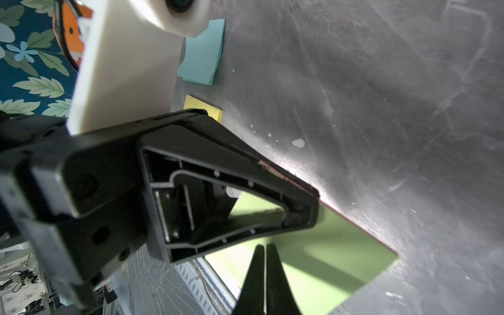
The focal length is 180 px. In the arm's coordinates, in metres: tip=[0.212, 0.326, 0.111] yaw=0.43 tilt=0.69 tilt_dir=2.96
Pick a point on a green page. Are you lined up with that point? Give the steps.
Green page: at (333, 258)
Going straight down, the gripper lands at: (316, 200)
Error right in the picture ≈ 0.035 m
Error up in the picture ≈ 0.004 m
Picture right, in the arm's axes = (cos(yaw), sin(yaw)) = (cos(0.43), sin(0.43)) = (0.909, 0.417)
Picture up, in the arm's axes = (-sin(yaw), cos(yaw)) = (-0.417, 0.909)
Move = error right * picture right + error up * picture up = 0.035 * (0.909, 0.417) + 0.004 * (-0.417, 0.909) = (0.030, 0.018) m
New position = tip + move = (0.212, 0.326) + (0.030, 0.018) = (0.242, 0.344) m
Length of the move = sqrt(0.030^2 + 0.018^2) = 0.035 m
Lined up (within 0.02 m)? 0.035 >= 0.02, so no
